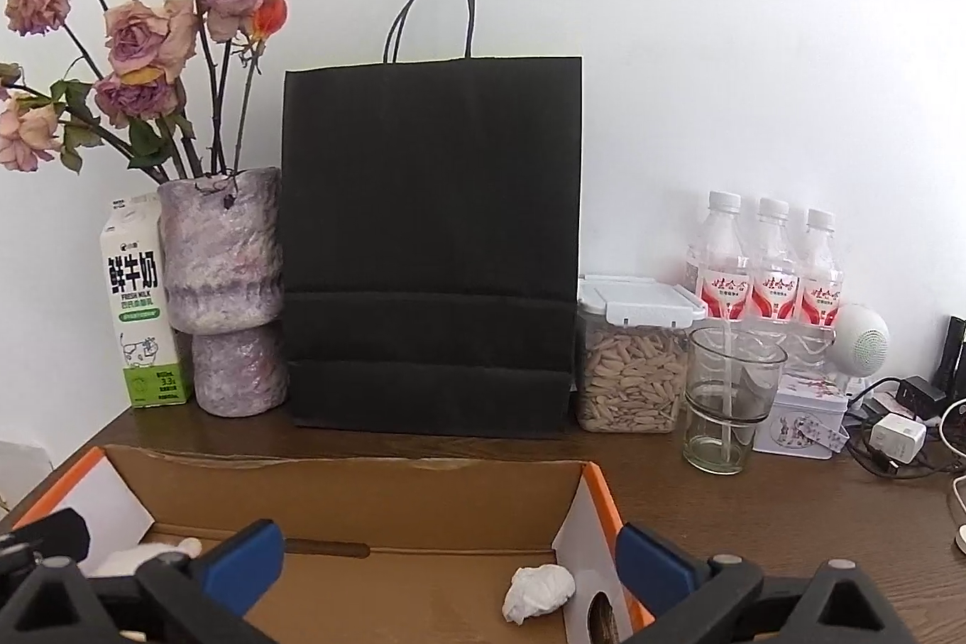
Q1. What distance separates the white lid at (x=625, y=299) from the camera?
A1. 43.9 centimetres

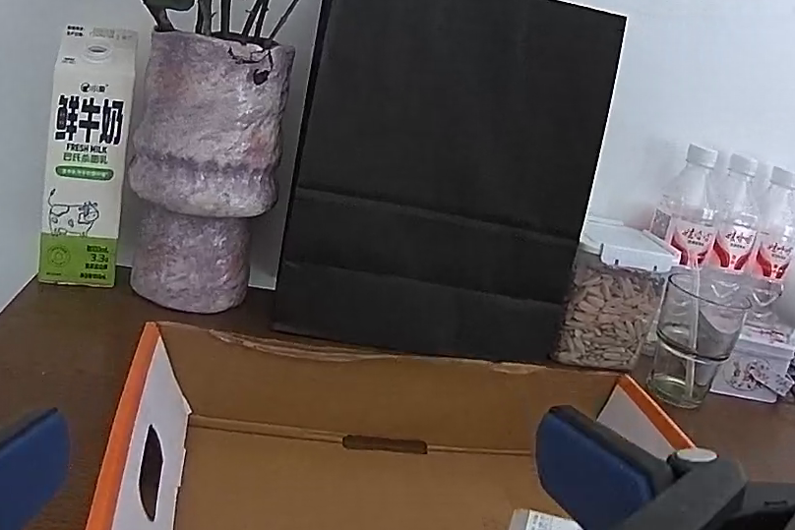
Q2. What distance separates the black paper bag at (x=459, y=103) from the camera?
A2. 61.3 centimetres

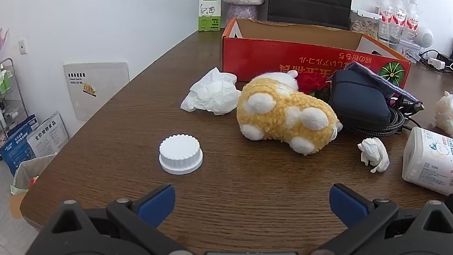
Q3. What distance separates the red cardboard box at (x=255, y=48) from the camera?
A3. 35.4 centimetres

